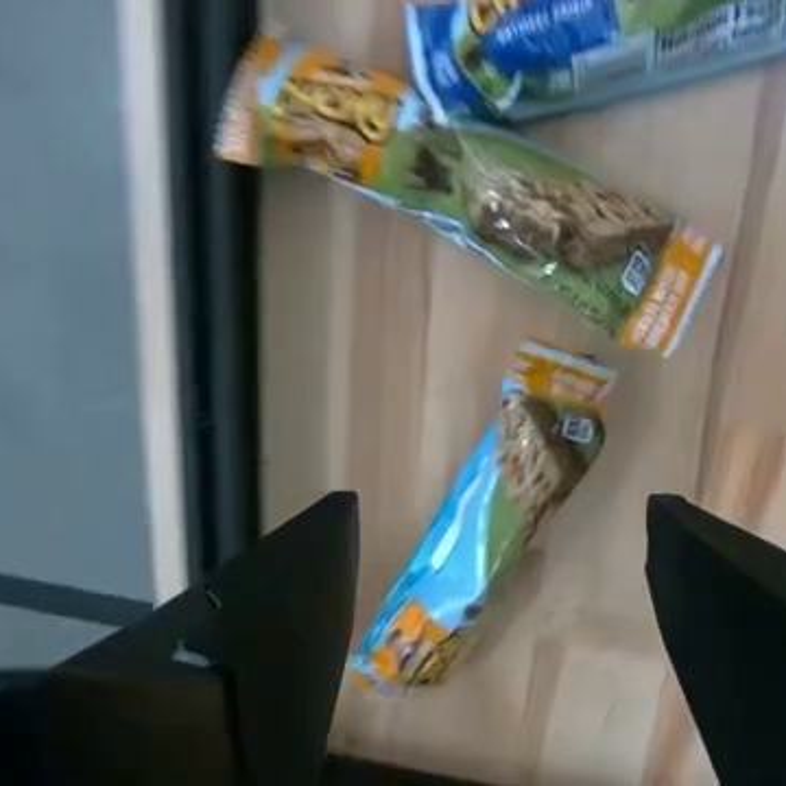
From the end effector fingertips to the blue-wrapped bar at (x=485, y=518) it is 9 cm.
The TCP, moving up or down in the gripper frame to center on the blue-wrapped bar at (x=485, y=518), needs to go 4 cm down.
